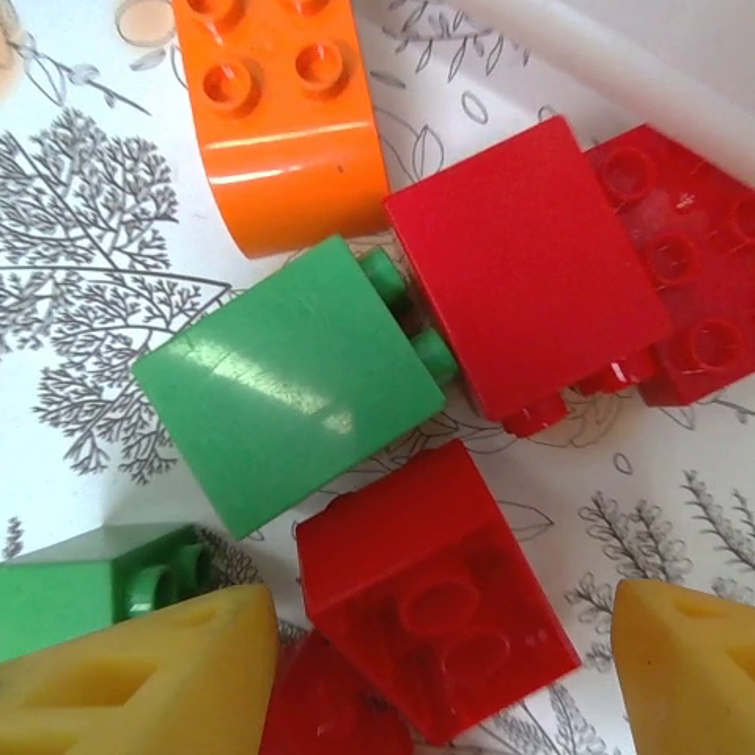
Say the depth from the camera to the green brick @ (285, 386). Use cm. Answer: It's 9.2 centimetres away.
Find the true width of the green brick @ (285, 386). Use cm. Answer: 3.8 centimetres, roughly.
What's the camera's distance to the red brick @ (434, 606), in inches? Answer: It's about 3.5 inches away.
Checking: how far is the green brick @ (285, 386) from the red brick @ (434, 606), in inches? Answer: About 1.5 inches, straight-line.
